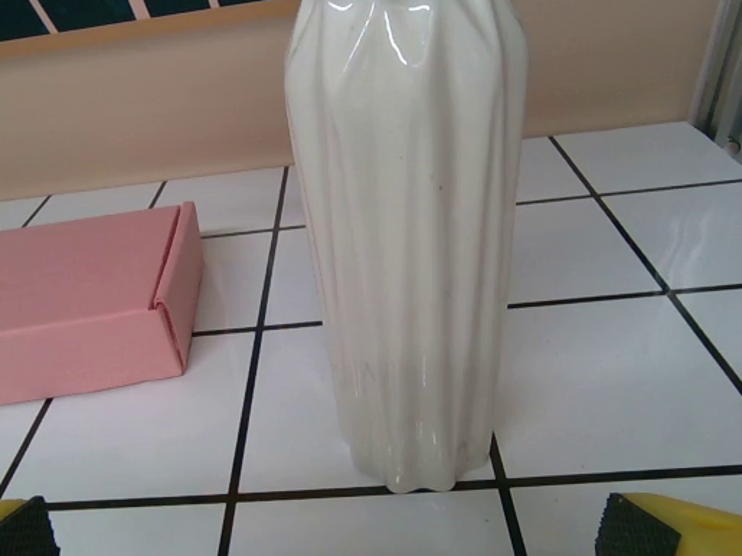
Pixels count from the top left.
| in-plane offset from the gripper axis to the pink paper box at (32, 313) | 5.1 inches left; 1.6 inches down |
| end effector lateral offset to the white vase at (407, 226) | 0.8 inches right |
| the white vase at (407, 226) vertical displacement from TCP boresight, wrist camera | 1.2 inches up |
